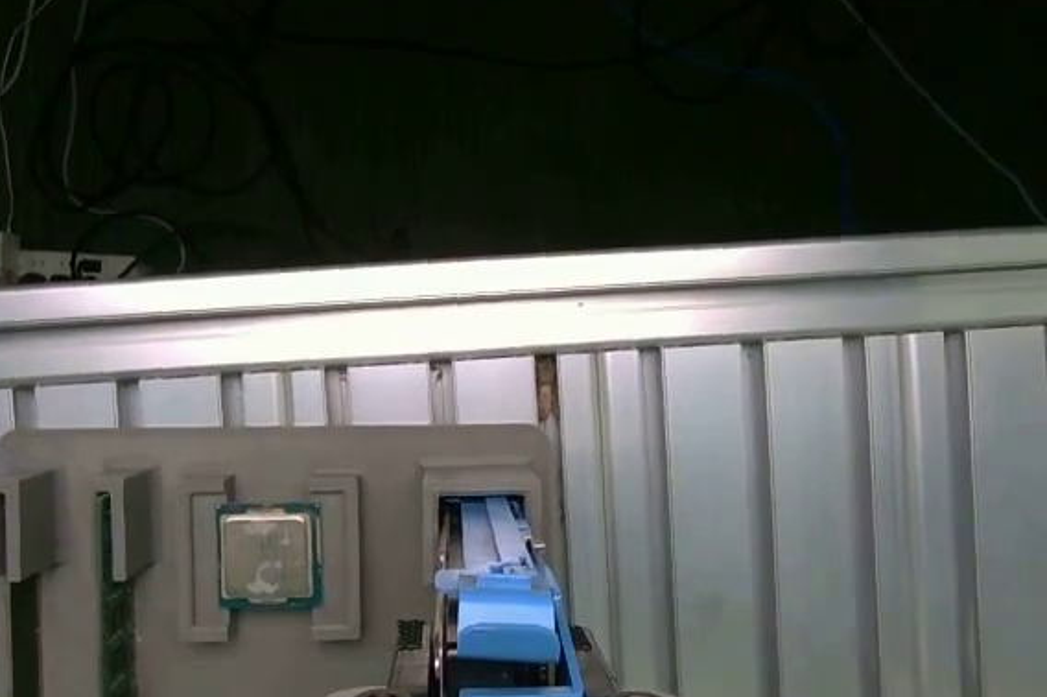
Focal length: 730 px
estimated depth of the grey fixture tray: 269 mm
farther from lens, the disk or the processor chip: The processor chip
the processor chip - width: 36 mm
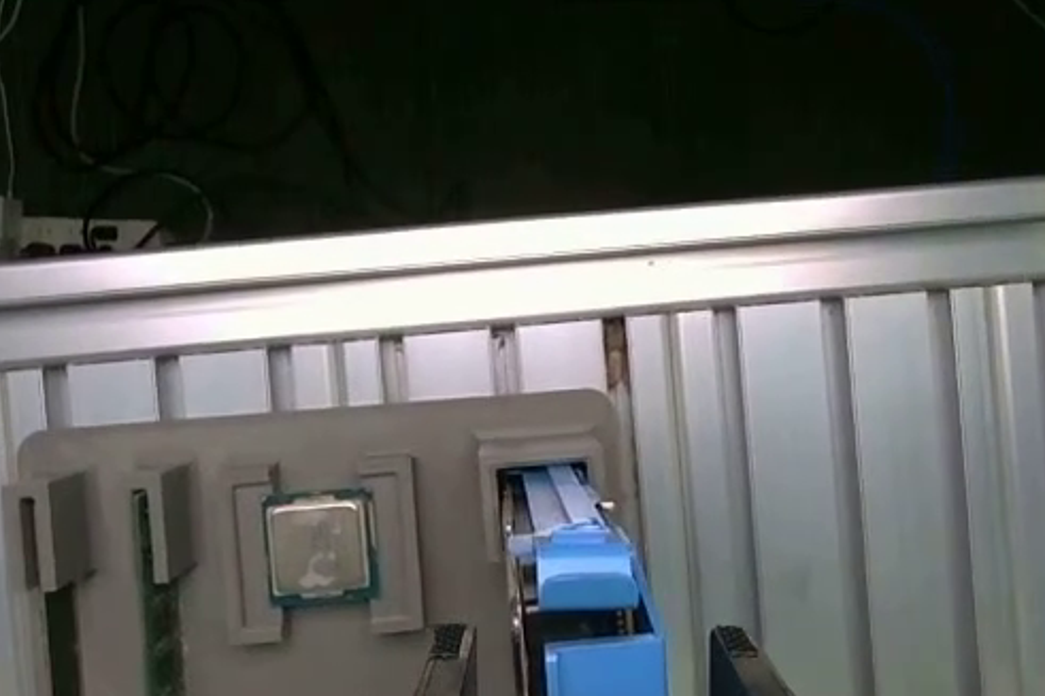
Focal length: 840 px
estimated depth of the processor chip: 279 mm
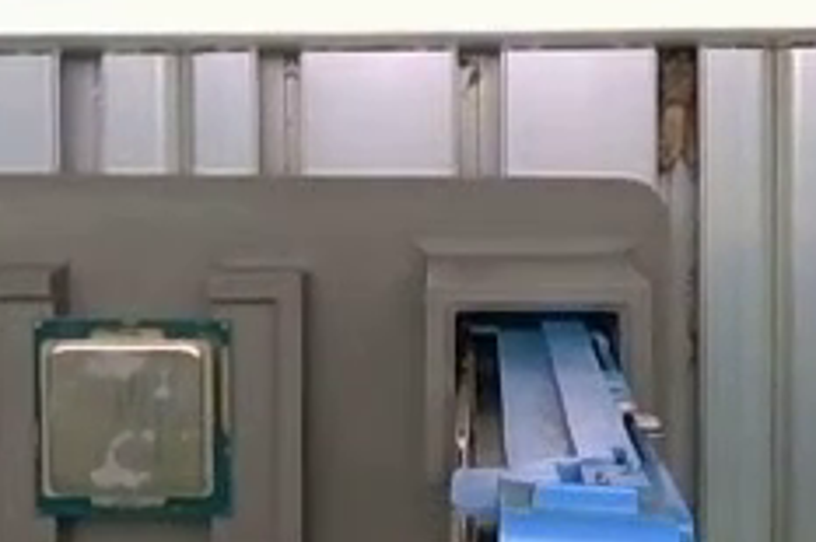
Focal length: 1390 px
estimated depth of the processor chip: 258 mm
